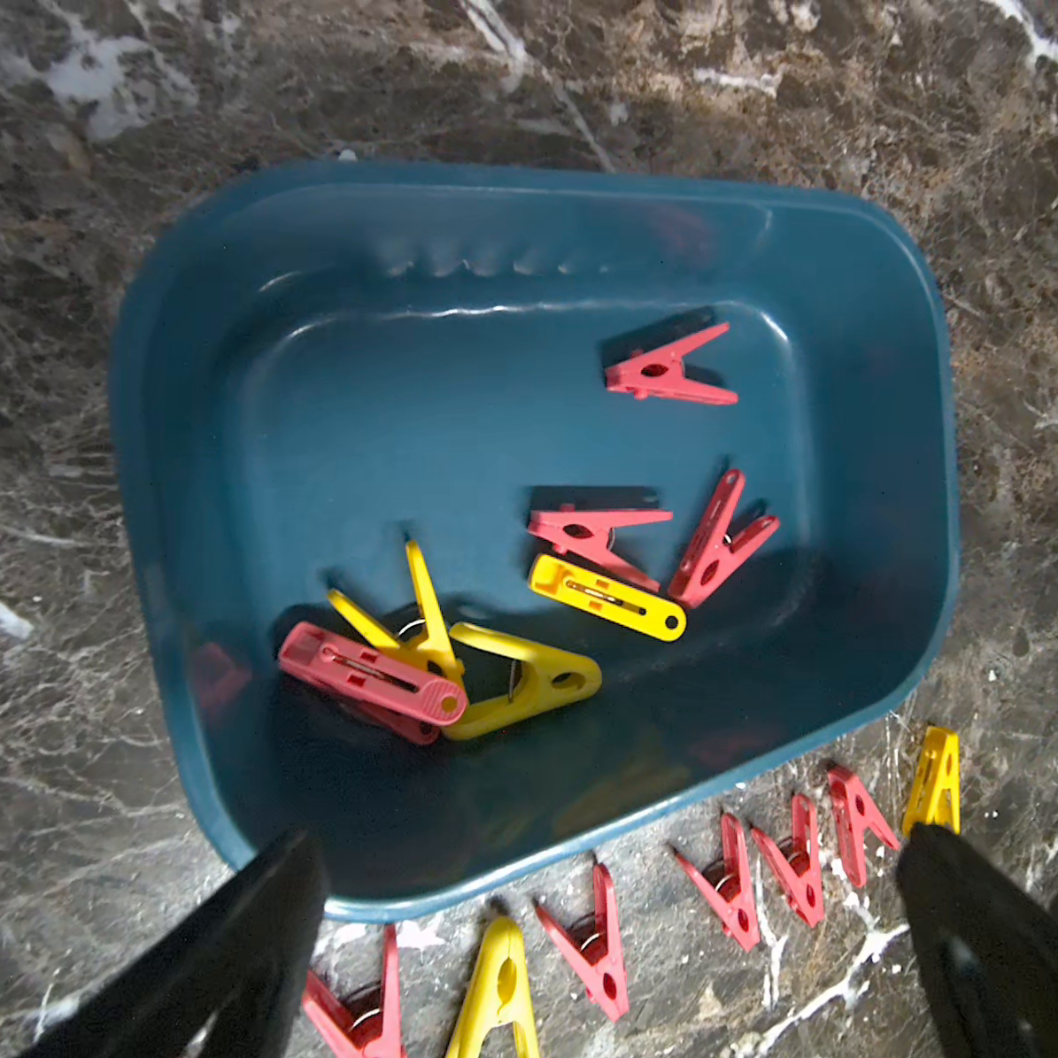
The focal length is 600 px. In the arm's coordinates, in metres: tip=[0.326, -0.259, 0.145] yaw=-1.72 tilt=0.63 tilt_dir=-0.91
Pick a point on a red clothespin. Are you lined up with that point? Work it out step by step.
Red clothespin: at (598, 964)
Where the gripper would land if it went straight down: (459, 681)
Gap right in the image ≈ 0.056 m
Gap up in the image ≈ -0.114 m
Image right, in the arm's axes = (cos(yaw), sin(yaw)) = (cos(-1.72), sin(-1.72)) = (-0.149, -0.989)
Image up, in the arm's axes = (-sin(yaw), cos(yaw)) = (0.989, -0.149)
Move = gap right × image right + gap up × image up = 0.056 × (-0.149, -0.989) + (-0.114) × (0.989, -0.149) = (-0.121, -0.038) m
Target = tip + move = (0.326, -0.259) + (-0.121, -0.038) = (0.205, -0.297) m
Distance to move = √((-0.121)² + (-0.038)²) = 0.127 m
Lined up (within 0.02 m)? 0.127 ≥ 0.02, so no
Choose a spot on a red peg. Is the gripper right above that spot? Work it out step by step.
Red peg: at (729, 894)
Where the gripper would land if it went straight down: (459, 681)
Gap right in the image ≈ 0.120 m
Gap up in the image ≈ -0.108 m
Image right, in the arm's axes = (cos(yaw), sin(yaw)) = (cos(-1.72), sin(-1.72)) = (-0.149, -0.989)
Image up, in the arm's axes = (-sin(yaw), cos(yaw)) = (0.989, -0.149)
Move = gap right × image right + gap up × image up = 0.120 × (-0.149, -0.989) + (-0.108) × (0.989, -0.149) = (-0.125, -0.103) m
Target = tip + move = (0.326, -0.259) + (-0.125, -0.103) = (0.201, -0.362) m
Distance to move = √((-0.125)² + (-0.103)²) = 0.162 m
Lined up (within 0.02 m)? 0.162 ≥ 0.02, so no
